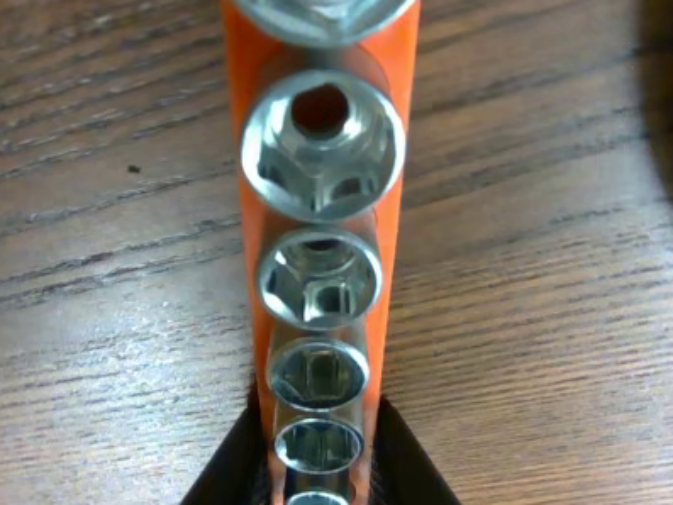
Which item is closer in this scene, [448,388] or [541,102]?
[541,102]

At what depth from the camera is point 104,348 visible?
0.287 feet

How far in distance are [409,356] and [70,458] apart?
0.07 m

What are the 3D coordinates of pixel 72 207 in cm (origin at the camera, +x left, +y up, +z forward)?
(3.6, 0.6, 7.4)

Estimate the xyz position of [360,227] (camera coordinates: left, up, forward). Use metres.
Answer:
(-0.003, 0.003, 0.061)

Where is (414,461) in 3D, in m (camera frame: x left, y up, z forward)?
(-0.010, -0.027, 0.072)

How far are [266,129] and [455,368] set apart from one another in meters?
0.05

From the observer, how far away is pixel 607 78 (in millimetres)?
64

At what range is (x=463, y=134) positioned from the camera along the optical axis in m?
0.07

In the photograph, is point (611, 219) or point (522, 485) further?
point (522, 485)

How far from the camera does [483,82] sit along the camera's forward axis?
64 millimetres

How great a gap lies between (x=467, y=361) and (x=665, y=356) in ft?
0.10

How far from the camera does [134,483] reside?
108 millimetres

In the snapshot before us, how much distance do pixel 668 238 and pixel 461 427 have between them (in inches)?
1.83

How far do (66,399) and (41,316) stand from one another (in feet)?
0.06

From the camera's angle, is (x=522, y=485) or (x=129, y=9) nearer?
(x=129, y=9)

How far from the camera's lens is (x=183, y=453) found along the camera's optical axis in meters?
0.10

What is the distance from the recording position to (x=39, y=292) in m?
0.08

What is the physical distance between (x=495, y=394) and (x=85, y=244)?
6.9cm

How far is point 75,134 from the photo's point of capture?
0.07m

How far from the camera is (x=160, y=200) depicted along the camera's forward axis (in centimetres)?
7.3
